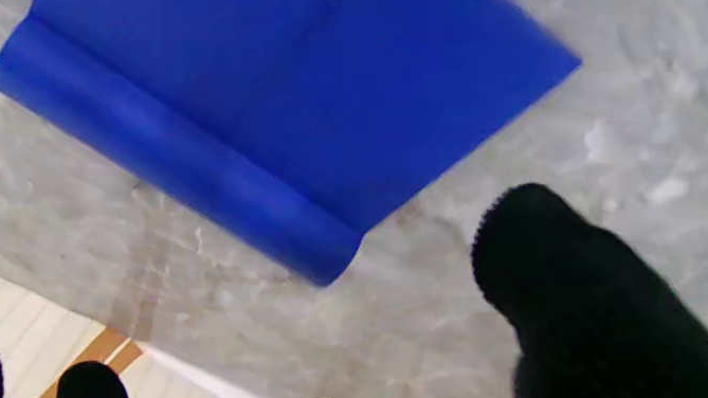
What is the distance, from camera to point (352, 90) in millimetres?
143

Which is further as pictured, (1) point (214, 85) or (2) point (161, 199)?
(2) point (161, 199)

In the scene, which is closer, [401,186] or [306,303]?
[401,186]

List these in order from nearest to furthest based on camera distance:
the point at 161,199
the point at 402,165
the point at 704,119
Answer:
1. the point at 704,119
2. the point at 402,165
3. the point at 161,199

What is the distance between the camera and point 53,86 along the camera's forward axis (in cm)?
14.4

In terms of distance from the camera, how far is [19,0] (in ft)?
0.504

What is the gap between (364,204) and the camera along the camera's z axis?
167 millimetres

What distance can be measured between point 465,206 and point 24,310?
258 millimetres

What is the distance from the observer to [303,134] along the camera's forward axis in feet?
0.505

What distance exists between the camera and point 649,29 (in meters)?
0.122

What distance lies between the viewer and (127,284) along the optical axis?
0.892ft

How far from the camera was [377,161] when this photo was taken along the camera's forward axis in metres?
0.156

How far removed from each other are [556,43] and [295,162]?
7.2 cm

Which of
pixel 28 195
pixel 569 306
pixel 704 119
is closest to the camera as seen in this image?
pixel 569 306

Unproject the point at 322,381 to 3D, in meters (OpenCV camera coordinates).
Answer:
(-0.017, 0.094, 0.298)

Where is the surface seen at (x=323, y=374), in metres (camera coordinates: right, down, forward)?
(-0.016, 0.088, 0.292)

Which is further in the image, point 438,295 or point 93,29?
point 438,295

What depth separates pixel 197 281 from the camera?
251 mm

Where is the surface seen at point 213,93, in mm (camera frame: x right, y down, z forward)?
(-37, -28, 149)

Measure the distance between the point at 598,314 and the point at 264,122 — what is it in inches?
4.14

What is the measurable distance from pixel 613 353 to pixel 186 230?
0.183 metres

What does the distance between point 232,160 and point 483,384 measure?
15.8cm
